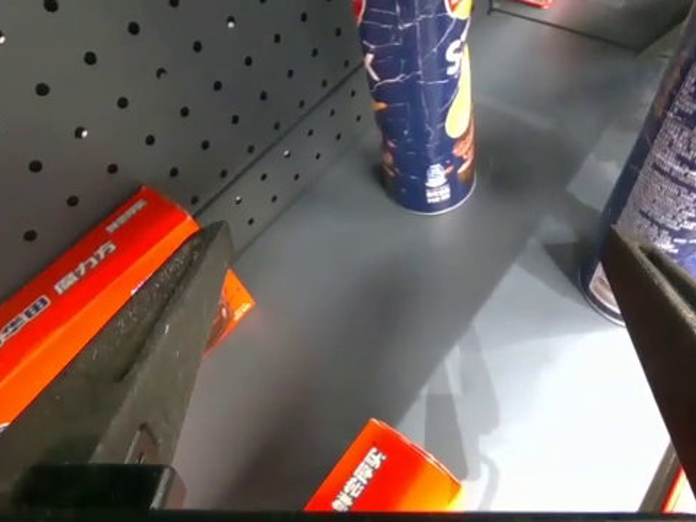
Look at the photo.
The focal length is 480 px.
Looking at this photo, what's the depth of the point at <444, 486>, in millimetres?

154 millimetres

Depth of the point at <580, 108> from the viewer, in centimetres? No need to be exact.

37 centimetres

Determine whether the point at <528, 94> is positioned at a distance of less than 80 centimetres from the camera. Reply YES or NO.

YES

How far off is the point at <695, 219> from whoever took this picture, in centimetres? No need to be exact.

18 centimetres

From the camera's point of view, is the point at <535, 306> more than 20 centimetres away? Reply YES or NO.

YES

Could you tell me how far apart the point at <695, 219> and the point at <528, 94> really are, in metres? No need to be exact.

0.23 metres

